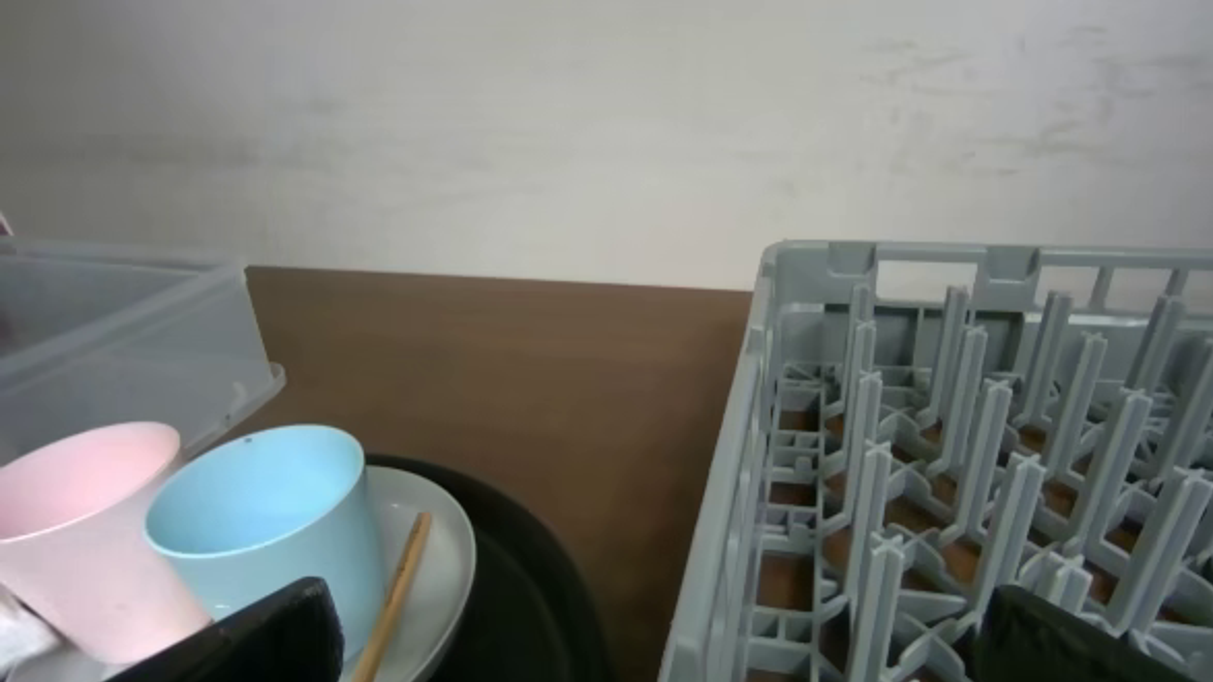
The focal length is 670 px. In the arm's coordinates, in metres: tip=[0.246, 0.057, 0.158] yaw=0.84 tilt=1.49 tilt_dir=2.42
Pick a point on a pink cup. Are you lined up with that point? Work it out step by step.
Pink cup: pixel (85, 569)
Where the gripper would land if lowered vertically: below the picture
Error right in the picture ≈ -0.220 m
Error up in the picture ≈ 0.113 m
Picture right, in the arm's axes = (cos(yaw), sin(yaw)) = (cos(0.84), sin(0.84)) = (0.667, 0.745)
Picture up, in the arm's axes = (-sin(yaw), cos(yaw)) = (-0.745, 0.667)
Move = error right × picture right + error up × picture up = -0.220 × (0.667, 0.745) + 0.113 × (-0.745, 0.667) = (-0.231, -0.089) m
New position = tip + move = (0.246, 0.057) + (-0.231, -0.089) = (0.015, -0.032) m
Distance to move = √((-0.231)² + (-0.089)²) = 0.248 m
Lined up (within 0.02 m)? 0.248 ≥ 0.02, so no
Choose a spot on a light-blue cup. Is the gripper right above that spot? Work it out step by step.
Light-blue cup: pixel (259, 515)
Where the gripper would land if lowered vertically: below the picture
Error right in the picture ≈ -0.173 m
Error up in the picture ≈ 0.148 m
Picture right, in the arm's axes = (cos(yaw), sin(yaw)) = (cos(0.84), sin(0.84)) = (0.667, 0.745)
Picture up, in the arm's axes = (-sin(yaw), cos(yaw)) = (-0.745, 0.667)
Move = error right × picture right + error up × picture up = -0.173 × (0.667, 0.745) + 0.148 × (-0.745, 0.667) = (-0.226, -0.030) m
New position = tip + move = (0.246, 0.057) + (-0.226, -0.030) = (0.020, 0.027) m
Distance to move = √((-0.226)² + (-0.030)²) = 0.228 m
Lined up (within 0.02 m)? 0.228 ≥ 0.02, so no
